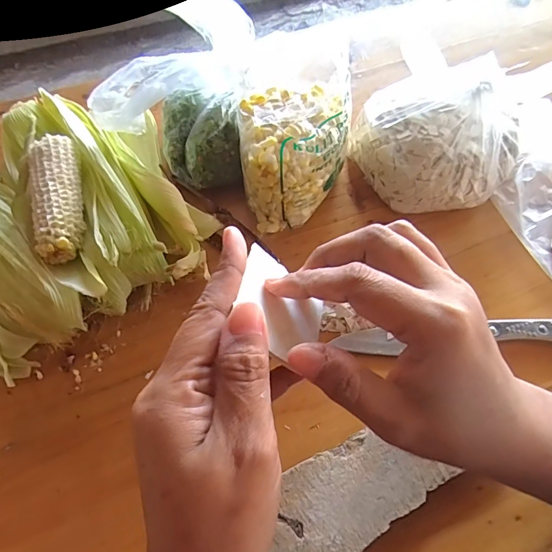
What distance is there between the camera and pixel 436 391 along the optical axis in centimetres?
17.5

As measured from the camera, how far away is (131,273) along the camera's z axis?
1.028ft

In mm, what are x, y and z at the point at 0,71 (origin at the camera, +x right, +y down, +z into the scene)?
(-1031, -765, 1559)

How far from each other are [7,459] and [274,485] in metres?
0.226

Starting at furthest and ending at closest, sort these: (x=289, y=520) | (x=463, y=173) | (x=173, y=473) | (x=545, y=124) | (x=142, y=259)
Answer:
1. (x=545, y=124)
2. (x=463, y=173)
3. (x=142, y=259)
4. (x=289, y=520)
5. (x=173, y=473)

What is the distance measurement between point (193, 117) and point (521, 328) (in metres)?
0.316

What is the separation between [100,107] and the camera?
12.86 inches

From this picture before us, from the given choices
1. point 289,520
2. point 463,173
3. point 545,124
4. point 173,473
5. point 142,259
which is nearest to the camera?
point 173,473

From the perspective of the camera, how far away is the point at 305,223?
37.5 cm

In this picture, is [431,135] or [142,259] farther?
[431,135]

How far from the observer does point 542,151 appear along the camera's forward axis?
0.398 metres

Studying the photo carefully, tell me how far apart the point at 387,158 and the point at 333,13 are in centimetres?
174.4

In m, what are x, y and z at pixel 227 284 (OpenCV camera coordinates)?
(-0.021, 0.004, 0.179)

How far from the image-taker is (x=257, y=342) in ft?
0.555

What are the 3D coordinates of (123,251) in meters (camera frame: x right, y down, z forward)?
(-0.112, -0.018, 0.305)

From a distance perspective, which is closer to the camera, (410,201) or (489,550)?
(489,550)

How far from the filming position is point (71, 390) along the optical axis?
0.307 m

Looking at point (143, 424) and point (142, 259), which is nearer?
point (143, 424)

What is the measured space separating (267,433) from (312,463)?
0.132 metres

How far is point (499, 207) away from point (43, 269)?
384 millimetres

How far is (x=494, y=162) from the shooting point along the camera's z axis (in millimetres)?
346

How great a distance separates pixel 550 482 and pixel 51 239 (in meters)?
0.329

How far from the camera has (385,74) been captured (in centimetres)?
47.3
